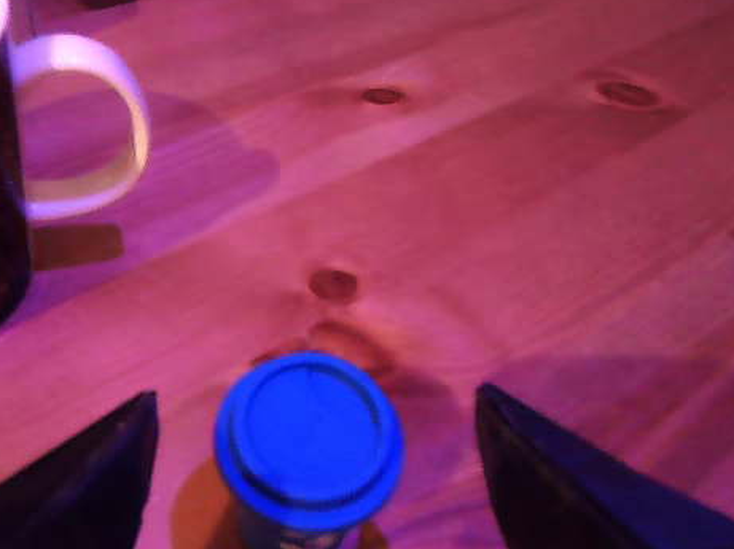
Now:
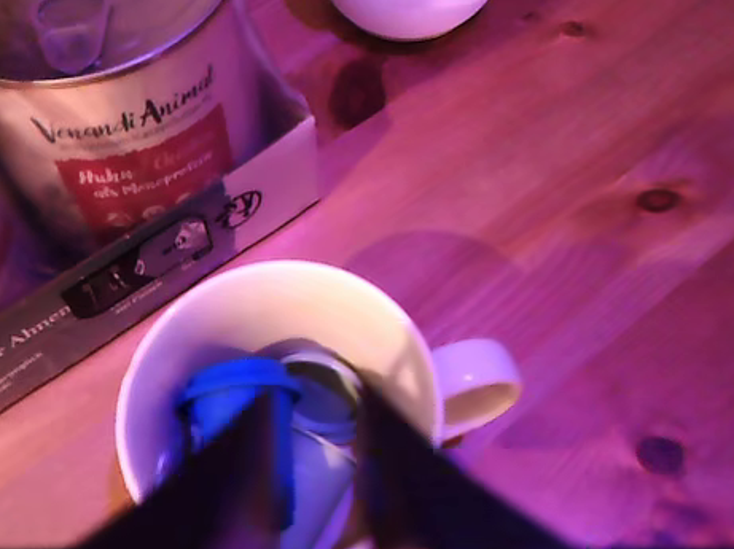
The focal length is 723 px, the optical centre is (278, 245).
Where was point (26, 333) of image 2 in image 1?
out of view
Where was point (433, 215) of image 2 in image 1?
[157, 81]
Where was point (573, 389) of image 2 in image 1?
[257, 224]
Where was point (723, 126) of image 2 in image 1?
[456, 54]
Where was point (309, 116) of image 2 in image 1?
out of view
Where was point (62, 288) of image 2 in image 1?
out of view
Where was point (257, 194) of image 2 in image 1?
out of view
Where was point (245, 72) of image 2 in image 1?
out of view
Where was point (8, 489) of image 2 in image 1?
out of view
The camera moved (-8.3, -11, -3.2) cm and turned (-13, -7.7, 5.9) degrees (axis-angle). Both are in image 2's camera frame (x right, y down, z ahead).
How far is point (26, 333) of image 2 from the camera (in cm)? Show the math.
In image 1: out of view, so can't triangulate
Depth ≈ 23.7 cm
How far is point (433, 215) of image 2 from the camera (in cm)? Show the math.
In image 1: (157, 81)
Lens distortion: small
Without the rotation = (157, 81) rotated by (13, 7.7, -5.9) degrees = (224, -90)
Parallax in y = -90 - 215 = -305 px
Pixels from centre = -90 - 245 = -335 px
Depth = (focal length · move down - pixels from centre · move ahead) / parallax = (723 · (-11) - (-335) · (-3.2)) / (-305) = (-7953 - 1072) / (-305) = -9025 / (-305) = 29.6 cm
